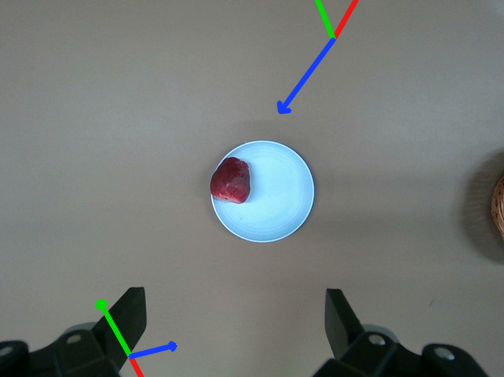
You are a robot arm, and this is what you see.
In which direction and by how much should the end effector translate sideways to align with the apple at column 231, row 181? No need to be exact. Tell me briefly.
31 millimetres to the left.
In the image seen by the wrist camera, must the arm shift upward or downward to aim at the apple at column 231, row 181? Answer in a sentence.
Go up to aim at the apple at column 231, row 181.
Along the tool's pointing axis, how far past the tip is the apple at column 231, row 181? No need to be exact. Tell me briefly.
Approximately 379 millimetres.
